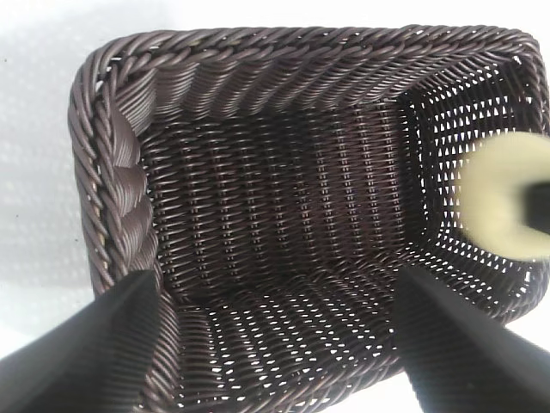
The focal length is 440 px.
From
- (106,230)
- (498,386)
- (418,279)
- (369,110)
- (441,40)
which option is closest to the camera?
(498,386)

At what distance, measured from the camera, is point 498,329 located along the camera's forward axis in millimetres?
87

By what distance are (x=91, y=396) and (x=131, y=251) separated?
0.395 feet

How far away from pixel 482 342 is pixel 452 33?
0.218 meters

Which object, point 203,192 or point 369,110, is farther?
point 369,110

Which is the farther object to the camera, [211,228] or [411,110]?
[411,110]

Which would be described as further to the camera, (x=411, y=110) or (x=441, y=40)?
(x=411, y=110)

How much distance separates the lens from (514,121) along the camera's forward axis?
302 mm

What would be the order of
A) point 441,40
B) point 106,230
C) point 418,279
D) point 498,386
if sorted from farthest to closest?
point 441,40, point 106,230, point 418,279, point 498,386

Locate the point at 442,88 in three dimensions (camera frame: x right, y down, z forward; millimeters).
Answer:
(120, -79, 331)

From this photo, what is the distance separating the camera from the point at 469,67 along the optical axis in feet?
0.979

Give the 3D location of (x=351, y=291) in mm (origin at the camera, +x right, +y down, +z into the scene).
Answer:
(50, 68, 315)

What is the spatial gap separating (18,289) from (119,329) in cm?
21.0

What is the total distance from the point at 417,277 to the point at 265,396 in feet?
0.481

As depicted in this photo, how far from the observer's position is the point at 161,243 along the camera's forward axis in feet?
0.958

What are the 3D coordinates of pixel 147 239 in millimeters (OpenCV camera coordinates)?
(-78, 26, 261)

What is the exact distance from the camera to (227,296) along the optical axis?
309 mm

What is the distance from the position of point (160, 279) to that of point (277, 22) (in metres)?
0.199

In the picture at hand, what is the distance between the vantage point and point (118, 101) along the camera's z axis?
0.194 meters

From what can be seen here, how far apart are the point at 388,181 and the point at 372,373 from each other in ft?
0.538

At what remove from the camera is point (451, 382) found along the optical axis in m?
0.090

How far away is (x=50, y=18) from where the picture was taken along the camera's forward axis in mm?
266

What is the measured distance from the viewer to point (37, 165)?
265 mm
